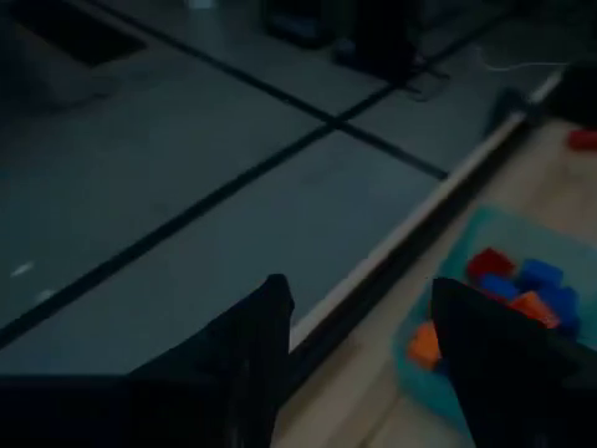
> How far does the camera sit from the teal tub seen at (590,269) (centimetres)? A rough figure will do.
32
